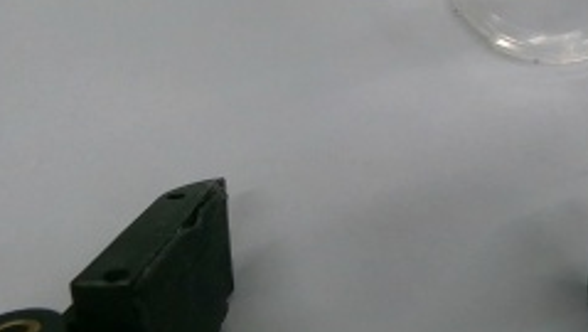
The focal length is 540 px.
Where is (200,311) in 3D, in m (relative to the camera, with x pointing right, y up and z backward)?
(-0.014, -0.022, -0.081)

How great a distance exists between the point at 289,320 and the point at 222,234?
0.080 feet

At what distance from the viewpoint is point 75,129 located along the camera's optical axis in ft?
0.44

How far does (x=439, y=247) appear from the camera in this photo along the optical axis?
107 millimetres

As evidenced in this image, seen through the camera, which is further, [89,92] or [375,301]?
[89,92]

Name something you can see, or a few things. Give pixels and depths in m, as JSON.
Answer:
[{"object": "cup", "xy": [537, 6], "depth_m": 0.140}]

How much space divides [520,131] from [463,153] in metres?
0.01

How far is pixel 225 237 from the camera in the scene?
9.3 centimetres

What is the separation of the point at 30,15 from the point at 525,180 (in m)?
0.14

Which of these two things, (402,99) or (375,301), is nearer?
(375,301)

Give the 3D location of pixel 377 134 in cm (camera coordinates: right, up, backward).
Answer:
(2.0, 0.7, -12.3)

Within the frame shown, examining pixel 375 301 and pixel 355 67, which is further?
pixel 355 67

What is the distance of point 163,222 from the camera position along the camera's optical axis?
7.9cm

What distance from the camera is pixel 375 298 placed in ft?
0.34

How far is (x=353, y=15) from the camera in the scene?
144 mm

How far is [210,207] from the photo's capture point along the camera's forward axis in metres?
0.09

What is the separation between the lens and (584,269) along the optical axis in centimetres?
10.1

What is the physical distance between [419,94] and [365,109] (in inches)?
0.55
